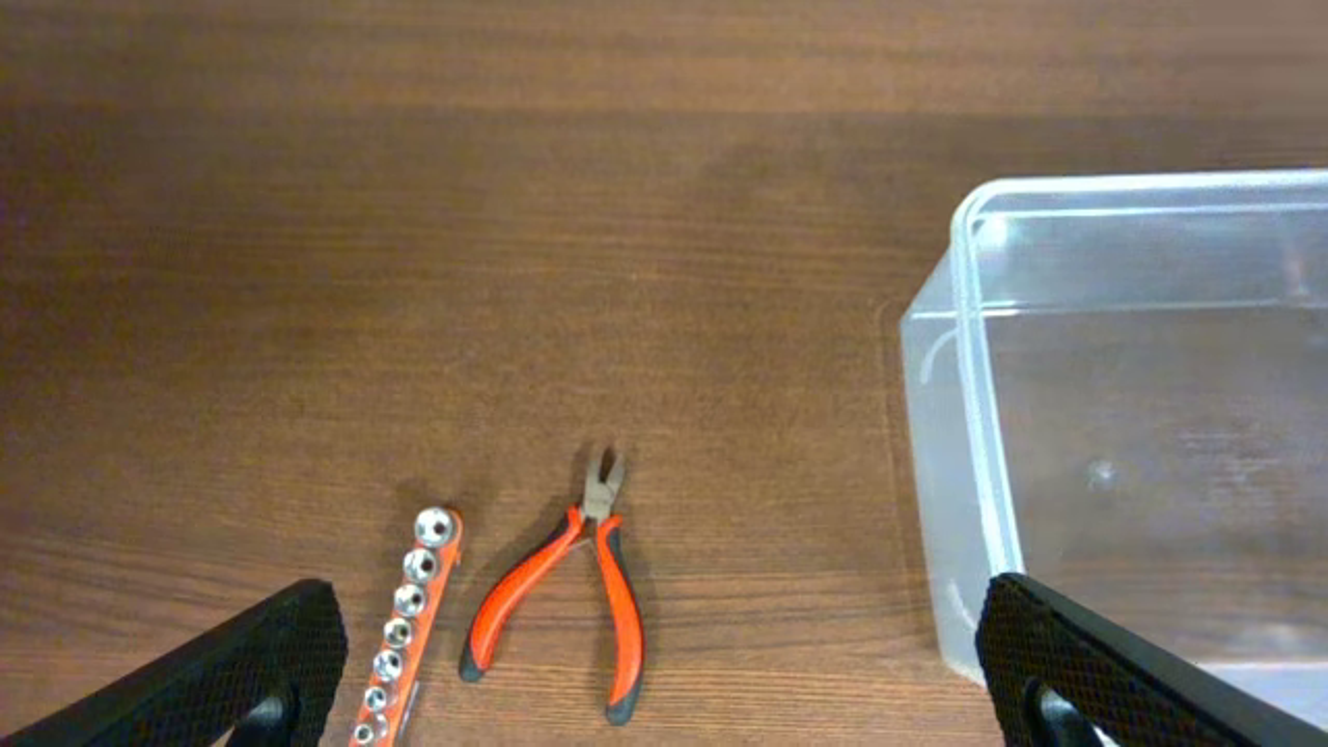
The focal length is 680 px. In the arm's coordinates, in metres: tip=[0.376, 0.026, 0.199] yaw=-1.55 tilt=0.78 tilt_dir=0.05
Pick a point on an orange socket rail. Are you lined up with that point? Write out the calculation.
Orange socket rail: at (436, 552)
Where the gripper would land if lowered vertically: (674, 605)
Offset right in the image ≈ -0.100 m
Offset up in the image ≈ 0.019 m
Image right, in the arm's axes = (cos(yaw), sin(yaw)) = (cos(-1.55), sin(-1.55)) = (0.021, -1.000)
Image up, in the arm's axes = (-sin(yaw), cos(yaw)) = (1.000, 0.021)
Move = offset right × image right + offset up × image up = -0.100 × (0.021, -1.000) + 0.019 × (1.000, 0.021) = (0.017, 0.100) m
New position = tip + move = (0.376, 0.026) + (0.017, 0.100) = (0.393, 0.126) m
Length of the move = √(0.017² + 0.100²) = 0.101 m
Lined up (within 0.02 m)? 0.101 ≥ 0.02, so no
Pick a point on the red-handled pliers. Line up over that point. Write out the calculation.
Red-handled pliers: at (536, 563)
Where the gripper would land if lowered vertically: (674, 605)
Offset right in the image ≈ -0.058 m
Offset up in the image ≈ 0.016 m
Image right, in the arm's axes = (cos(yaw), sin(yaw)) = (cos(-1.55), sin(-1.55)) = (0.021, -1.000)
Image up, in the arm's axes = (-sin(yaw), cos(yaw)) = (1.000, 0.021)
Move = offset right × image right + offset up × image up = -0.058 × (0.021, -1.000) + 0.016 × (1.000, 0.021) = (0.015, 0.058) m
New position = tip + move = (0.376, 0.026) + (0.015, 0.058) = (0.391, 0.084) m
Length of the move = √(0.015² + 0.058²) = 0.060 m
Lined up already (within 0.02 m)? 0.060 ≥ 0.02, so no
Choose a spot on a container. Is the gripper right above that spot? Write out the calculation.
Container: at (1113, 330)
Where the gripper would land if lowered vertically: (674, 605)
Offset right in the image ≈ 0.212 m
Offset up in the image ≈ 0.128 m
Image right, in the arm's axes = (cos(yaw), sin(yaw)) = (cos(-1.55), sin(-1.55)) = (0.021, -1.000)
Image up, in the arm's axes = (-sin(yaw), cos(yaw)) = (1.000, 0.021)
Move = offset right × image right + offset up × image up = 0.212 × (0.021, -1.000) + 0.128 × (1.000, 0.021) = (0.132, -0.209) m
New position = tip + move = (0.376, 0.026) + (0.132, -0.209) = (0.508, -0.183) m
Length of the move = √(0.132² + (-0.209)²) = 0.247 m
Lined up (within 0.02 m)? 0.247 ≥ 0.02, so no
